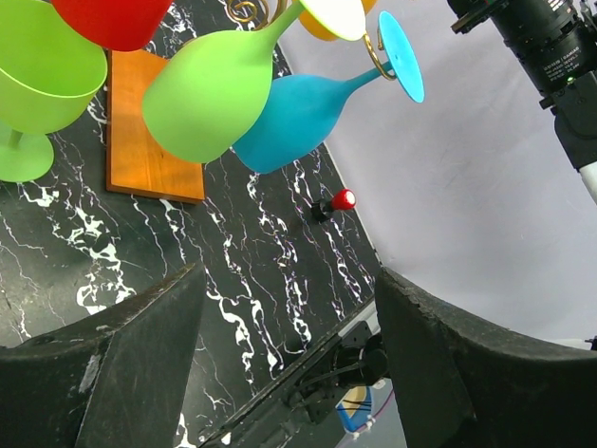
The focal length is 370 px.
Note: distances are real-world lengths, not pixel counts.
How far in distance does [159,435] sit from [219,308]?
1.291ft

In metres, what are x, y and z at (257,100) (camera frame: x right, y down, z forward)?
(-0.030, -0.092, 0.277)

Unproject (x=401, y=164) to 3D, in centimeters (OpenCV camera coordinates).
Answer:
(20.2, -11.6, 73.0)

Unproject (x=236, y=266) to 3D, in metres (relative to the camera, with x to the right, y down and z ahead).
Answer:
(-0.087, 0.060, 0.526)

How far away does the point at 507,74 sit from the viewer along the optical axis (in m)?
0.580

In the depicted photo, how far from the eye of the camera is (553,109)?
1.186 ft

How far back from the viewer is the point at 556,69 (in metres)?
0.355

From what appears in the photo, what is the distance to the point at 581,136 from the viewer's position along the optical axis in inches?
13.40

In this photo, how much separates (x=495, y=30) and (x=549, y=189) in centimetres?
26.1

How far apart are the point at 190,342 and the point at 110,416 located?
0.181ft

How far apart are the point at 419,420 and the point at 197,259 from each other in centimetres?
42.3

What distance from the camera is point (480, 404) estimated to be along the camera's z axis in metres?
0.065

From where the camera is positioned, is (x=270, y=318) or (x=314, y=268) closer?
(x=270, y=318)

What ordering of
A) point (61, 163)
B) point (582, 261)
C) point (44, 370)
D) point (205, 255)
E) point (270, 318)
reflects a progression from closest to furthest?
point (44, 370), point (61, 163), point (205, 255), point (270, 318), point (582, 261)

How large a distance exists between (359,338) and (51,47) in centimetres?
57.7

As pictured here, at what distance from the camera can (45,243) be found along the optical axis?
1.215 ft

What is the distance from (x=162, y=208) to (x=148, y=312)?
0.406m

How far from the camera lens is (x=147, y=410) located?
92 millimetres

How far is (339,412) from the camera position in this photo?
0.568 metres

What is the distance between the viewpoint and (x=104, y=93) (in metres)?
0.467

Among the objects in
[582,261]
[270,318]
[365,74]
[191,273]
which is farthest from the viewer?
[582,261]

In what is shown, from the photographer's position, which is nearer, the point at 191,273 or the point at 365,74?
the point at 191,273

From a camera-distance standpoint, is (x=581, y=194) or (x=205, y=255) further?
(x=581, y=194)
